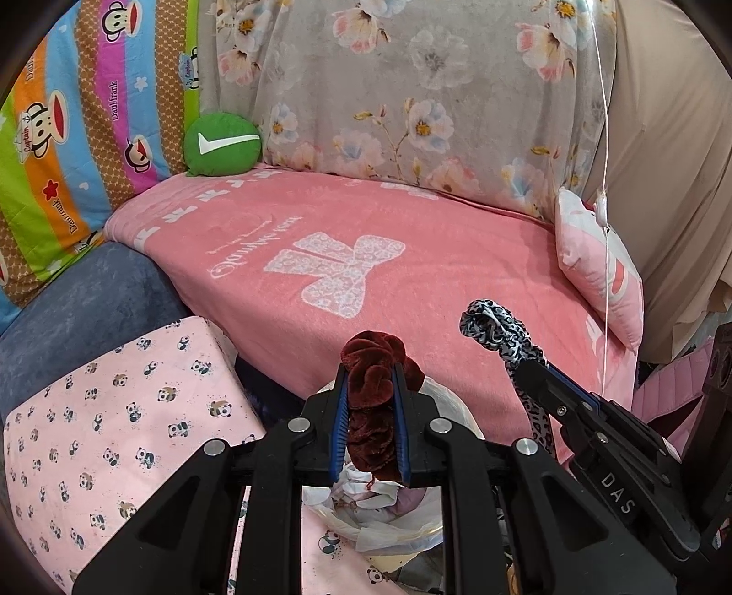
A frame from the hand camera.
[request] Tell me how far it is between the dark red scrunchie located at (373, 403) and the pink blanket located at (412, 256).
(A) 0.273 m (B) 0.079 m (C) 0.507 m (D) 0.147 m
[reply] (C) 0.507 m
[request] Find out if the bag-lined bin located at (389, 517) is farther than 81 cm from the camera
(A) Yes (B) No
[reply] (B) No
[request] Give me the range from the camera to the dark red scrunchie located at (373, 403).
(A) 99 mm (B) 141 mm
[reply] (A) 99 mm
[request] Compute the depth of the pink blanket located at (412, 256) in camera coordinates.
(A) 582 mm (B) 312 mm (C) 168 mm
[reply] (A) 582 mm
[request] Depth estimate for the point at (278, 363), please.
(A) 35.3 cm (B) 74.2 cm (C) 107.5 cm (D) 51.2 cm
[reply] (D) 51.2 cm
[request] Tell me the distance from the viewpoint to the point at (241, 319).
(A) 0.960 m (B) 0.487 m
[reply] (B) 0.487 m
